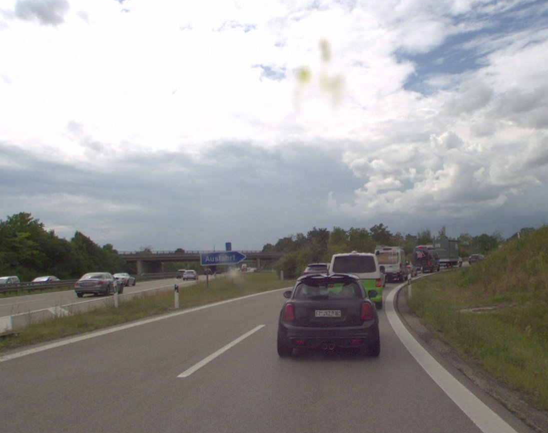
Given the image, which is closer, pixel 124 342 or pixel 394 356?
pixel 394 356

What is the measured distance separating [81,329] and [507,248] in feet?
87.3

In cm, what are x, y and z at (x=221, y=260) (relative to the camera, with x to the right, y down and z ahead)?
(-388, 341, 3732)

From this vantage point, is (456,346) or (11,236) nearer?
(456,346)

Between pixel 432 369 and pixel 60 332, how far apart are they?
8792mm

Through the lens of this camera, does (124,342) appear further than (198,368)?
Yes

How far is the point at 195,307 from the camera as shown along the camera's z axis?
60.1 feet

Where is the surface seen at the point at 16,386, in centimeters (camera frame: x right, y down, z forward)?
(-338, 224, 654)

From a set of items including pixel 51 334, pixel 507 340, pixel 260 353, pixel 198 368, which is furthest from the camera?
pixel 51 334

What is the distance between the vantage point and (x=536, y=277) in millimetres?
16190

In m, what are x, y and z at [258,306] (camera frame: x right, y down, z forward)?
(-0.53, 3.40, 18.28)

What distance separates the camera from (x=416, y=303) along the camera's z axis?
15954mm

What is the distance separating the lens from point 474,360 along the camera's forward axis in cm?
743

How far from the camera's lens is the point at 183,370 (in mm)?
7201

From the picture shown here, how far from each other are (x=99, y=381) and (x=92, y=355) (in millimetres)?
2296

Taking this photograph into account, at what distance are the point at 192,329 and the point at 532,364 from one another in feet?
26.0

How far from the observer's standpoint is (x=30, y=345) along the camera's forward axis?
10006mm

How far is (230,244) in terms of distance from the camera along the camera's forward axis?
3760 centimetres

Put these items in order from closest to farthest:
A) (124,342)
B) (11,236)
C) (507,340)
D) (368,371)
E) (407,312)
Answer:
(368,371), (507,340), (124,342), (407,312), (11,236)

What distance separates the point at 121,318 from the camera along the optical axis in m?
14.3

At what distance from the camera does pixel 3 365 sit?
26.5 ft

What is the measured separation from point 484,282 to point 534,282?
22.6 feet

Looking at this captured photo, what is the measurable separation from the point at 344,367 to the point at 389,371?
0.76 m
